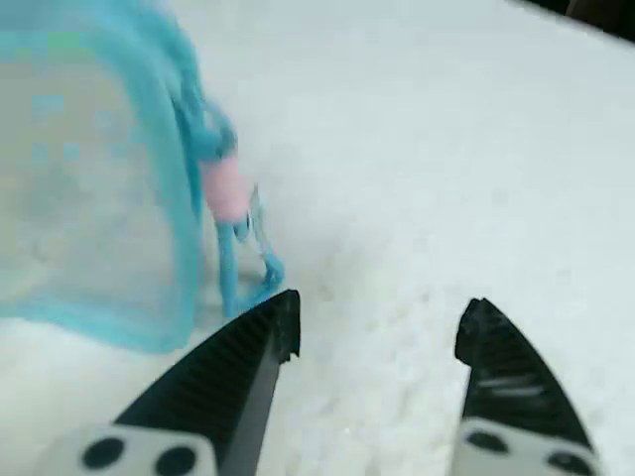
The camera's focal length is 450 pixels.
Please tell me the depth of the spot at pixel (324, 28) as seen from the camera. A rough figure will do.

14 inches

Relative to the camera, is the spot at pixel (26, 365) farther off than the spot at pixel (453, 27)? Answer yes or no.

No

Is it the case that the spot at pixel (470, 143) lies farther from the camera than the spot at pixel (545, 273)? Answer yes or no.

Yes

Camera distance of the spot at pixel (528, 406)? A rough figure will do.

3 inches

